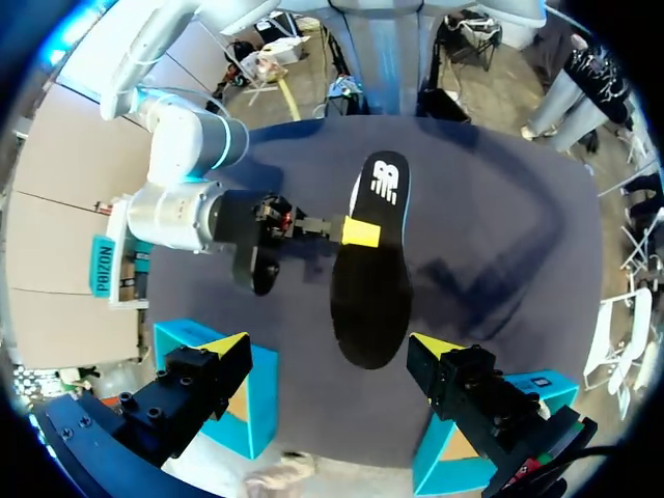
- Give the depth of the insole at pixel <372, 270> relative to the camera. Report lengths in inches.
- 8.8 in
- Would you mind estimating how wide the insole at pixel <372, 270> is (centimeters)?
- 7.2 cm
